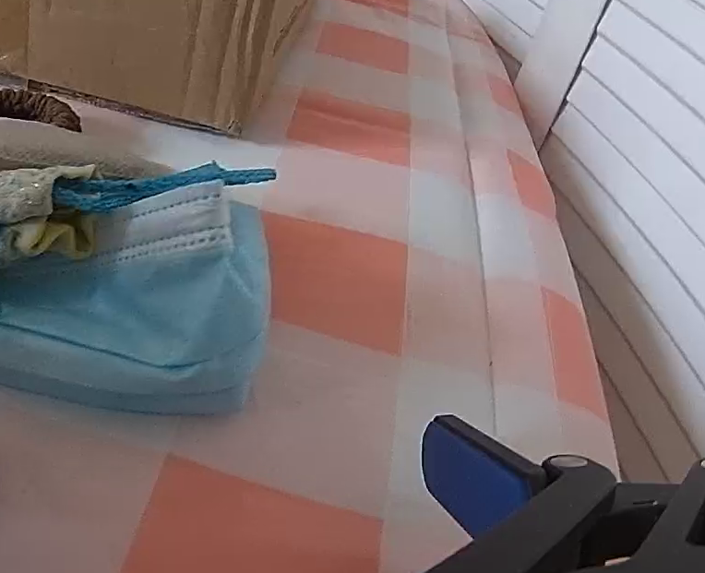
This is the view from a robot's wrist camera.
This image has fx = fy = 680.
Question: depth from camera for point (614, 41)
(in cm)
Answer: Depth: 38 cm.

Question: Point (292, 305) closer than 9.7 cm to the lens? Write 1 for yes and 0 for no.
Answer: 0

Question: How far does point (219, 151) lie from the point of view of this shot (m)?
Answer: It's about 0.27 m away.

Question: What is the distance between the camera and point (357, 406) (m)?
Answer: Around 0.19 m.

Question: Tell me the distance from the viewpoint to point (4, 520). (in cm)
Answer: It's roughly 13 cm from the lens.

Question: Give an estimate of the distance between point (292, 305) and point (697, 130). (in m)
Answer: Around 0.25 m.

